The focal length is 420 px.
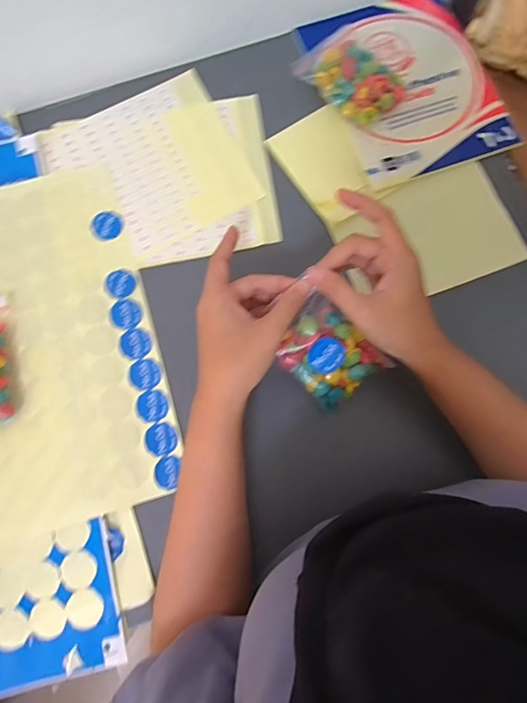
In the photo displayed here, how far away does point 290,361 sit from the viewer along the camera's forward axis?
0.336m

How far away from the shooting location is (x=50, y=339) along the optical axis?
379mm

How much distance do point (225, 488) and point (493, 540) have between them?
0.546ft

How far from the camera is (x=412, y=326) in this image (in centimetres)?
29.6

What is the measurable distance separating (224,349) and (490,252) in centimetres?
29.6

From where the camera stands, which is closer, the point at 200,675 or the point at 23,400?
the point at 200,675

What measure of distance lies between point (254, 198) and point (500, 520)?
33.1 cm

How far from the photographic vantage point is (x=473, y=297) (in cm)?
43.9

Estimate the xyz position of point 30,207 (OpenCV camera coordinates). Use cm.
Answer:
(-22.7, -14.1, 40.3)

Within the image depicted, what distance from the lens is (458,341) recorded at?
0.459m

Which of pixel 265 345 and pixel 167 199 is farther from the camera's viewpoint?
pixel 167 199

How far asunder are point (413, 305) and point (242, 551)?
0.219 m

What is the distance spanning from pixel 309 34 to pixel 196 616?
563 millimetres

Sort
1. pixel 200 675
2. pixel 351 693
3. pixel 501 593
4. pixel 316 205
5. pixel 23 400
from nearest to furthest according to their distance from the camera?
pixel 351 693 < pixel 501 593 < pixel 200 675 < pixel 23 400 < pixel 316 205

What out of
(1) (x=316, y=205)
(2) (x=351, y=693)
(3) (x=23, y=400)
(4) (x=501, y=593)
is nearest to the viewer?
(2) (x=351, y=693)

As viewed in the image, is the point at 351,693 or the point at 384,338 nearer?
the point at 351,693

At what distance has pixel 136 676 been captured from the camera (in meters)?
0.267

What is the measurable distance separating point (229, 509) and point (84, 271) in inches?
10.00

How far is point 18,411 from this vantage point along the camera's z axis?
366 millimetres

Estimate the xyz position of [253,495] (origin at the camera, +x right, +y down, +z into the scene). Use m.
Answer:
(-0.008, 0.119, 0.347)

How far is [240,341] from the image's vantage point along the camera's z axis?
0.976 ft

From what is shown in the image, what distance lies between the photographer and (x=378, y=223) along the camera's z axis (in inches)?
11.85

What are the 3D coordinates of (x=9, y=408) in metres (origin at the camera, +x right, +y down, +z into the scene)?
(-0.217, 0.048, 0.356)
